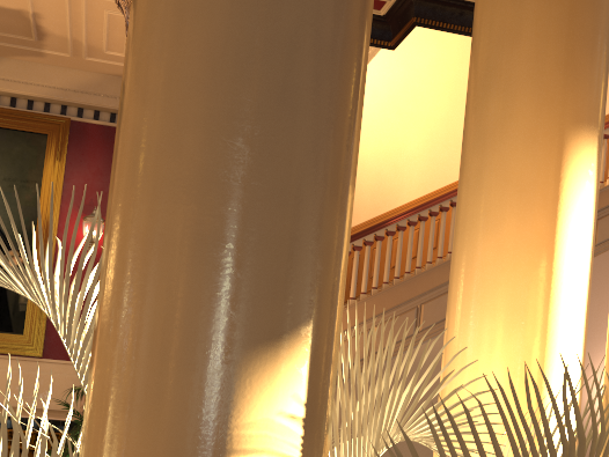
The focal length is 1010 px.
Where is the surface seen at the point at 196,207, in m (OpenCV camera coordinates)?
(-0.14, -0.02, 1.34)

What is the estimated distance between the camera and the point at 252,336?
1.31 m

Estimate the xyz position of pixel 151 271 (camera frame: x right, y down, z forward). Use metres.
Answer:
(-0.20, 0.06, 1.34)

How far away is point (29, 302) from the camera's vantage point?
14535 mm

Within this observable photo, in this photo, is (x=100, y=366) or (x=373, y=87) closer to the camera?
(x=100, y=366)

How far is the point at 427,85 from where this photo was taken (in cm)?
1658

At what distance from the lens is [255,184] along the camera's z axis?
52.8 inches

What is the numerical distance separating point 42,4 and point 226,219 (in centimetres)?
1183

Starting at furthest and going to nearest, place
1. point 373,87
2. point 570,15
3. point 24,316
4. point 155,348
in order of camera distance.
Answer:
point 373,87 > point 24,316 > point 570,15 > point 155,348

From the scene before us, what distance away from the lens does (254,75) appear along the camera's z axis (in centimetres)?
137

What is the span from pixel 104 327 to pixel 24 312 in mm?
13666

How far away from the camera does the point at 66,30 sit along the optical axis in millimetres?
13281

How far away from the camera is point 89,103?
14.8m

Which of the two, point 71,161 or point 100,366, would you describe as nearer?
point 100,366

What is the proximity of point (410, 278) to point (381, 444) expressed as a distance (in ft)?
33.6

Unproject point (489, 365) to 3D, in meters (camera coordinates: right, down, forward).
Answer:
(0.43, 0.32, 2.29)

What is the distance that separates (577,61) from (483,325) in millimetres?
665

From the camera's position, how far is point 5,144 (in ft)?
48.6

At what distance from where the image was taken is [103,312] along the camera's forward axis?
1394 mm

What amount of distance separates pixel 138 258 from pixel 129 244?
0.03 meters

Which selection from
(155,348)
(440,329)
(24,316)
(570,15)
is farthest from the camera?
(24,316)

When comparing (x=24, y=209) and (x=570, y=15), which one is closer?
(x=570, y=15)

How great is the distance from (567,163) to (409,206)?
45.5ft
